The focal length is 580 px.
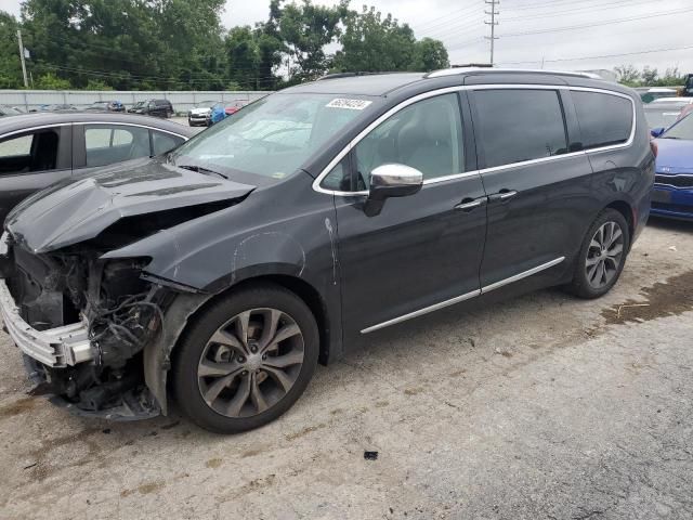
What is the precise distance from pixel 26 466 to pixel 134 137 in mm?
3486

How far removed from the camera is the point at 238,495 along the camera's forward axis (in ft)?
8.52

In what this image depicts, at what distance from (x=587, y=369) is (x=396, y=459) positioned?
5.29 feet

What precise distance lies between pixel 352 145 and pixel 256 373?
4.35ft

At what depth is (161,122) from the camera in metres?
5.69

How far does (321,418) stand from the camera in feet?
10.5

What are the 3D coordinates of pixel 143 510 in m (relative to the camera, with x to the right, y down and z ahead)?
(-0.87, 1.07, 2.50)

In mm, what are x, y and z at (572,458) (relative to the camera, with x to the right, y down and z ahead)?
(1107, 974, 2861)

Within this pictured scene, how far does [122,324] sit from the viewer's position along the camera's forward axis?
262 centimetres

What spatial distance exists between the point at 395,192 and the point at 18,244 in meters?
2.03

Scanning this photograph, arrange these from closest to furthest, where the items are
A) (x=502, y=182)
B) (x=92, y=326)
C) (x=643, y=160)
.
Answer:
1. (x=92, y=326)
2. (x=502, y=182)
3. (x=643, y=160)

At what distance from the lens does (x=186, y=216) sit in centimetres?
284

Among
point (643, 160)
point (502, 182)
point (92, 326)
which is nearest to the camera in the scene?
point (92, 326)

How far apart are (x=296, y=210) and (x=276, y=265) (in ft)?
1.07

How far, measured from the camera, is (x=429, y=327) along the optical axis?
4.32 metres

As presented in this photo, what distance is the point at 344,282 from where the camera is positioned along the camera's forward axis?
10.4 ft

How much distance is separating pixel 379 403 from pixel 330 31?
74133 millimetres

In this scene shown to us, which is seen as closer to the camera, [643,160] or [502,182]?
[502,182]

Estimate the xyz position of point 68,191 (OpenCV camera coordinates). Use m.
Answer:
(-1.59, -0.39, 3.34)

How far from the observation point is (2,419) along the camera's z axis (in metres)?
3.17

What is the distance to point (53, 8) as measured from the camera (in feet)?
199

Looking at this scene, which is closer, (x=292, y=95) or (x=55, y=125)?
(x=292, y=95)

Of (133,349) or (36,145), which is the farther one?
(36,145)
